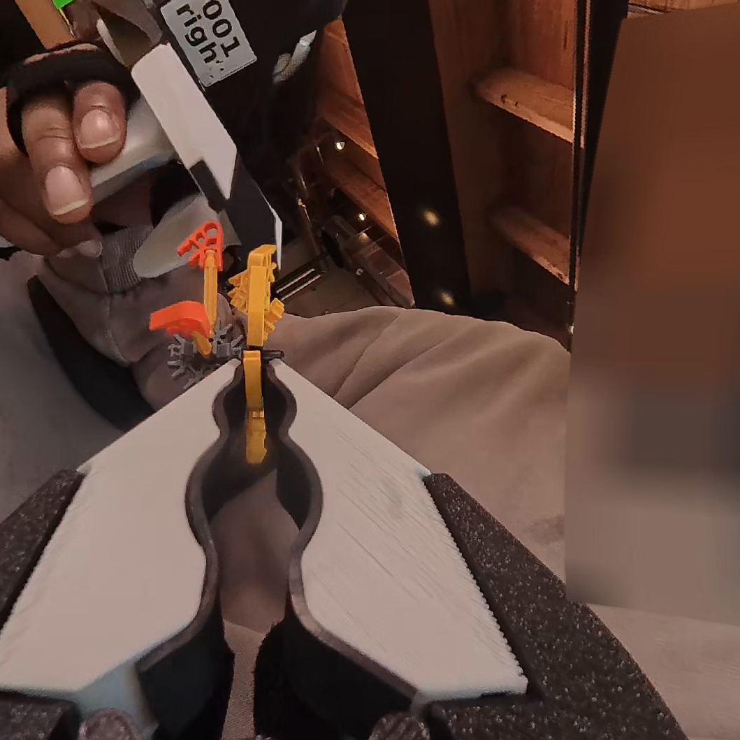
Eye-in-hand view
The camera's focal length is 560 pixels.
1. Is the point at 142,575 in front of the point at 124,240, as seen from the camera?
Yes.
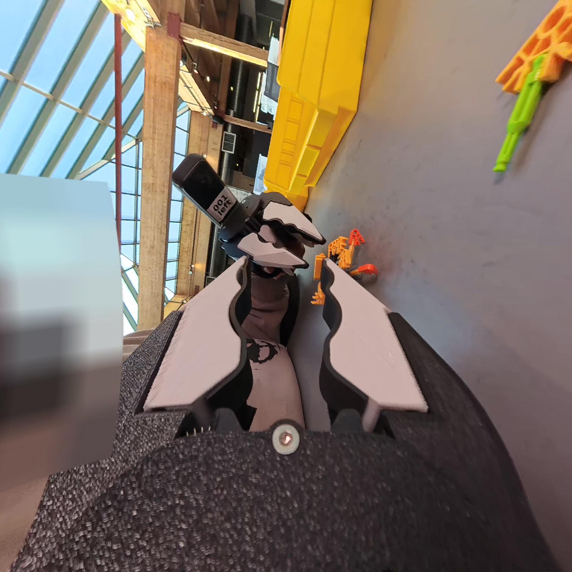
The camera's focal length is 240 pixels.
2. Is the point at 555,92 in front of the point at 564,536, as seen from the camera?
No.
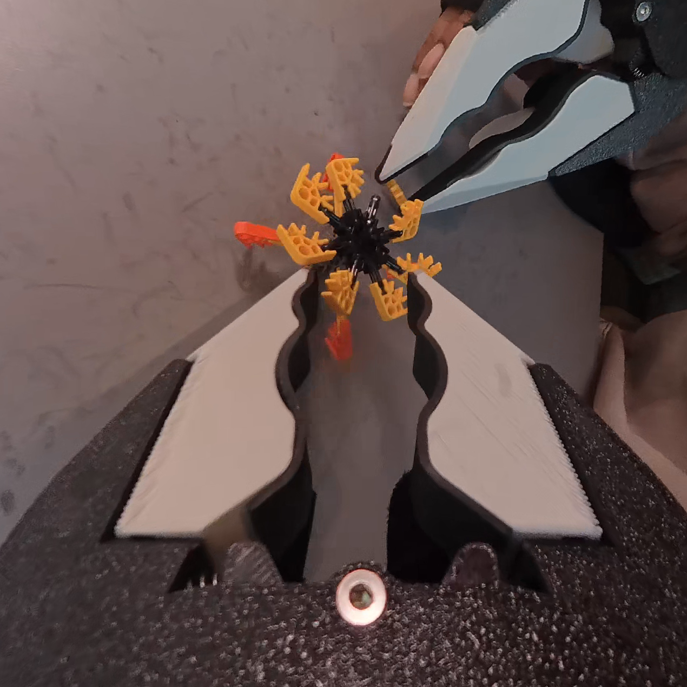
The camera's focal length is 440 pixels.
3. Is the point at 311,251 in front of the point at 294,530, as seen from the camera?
No.
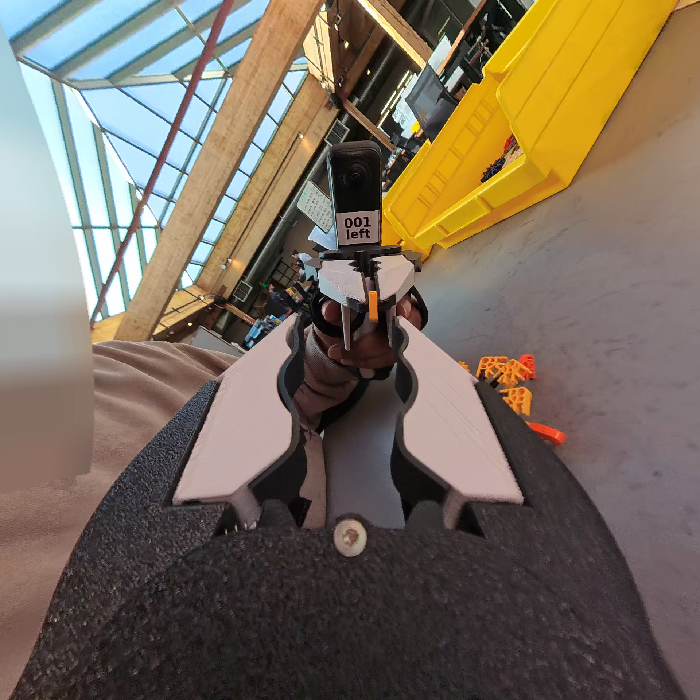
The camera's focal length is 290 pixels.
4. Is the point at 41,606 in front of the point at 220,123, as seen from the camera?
Yes.
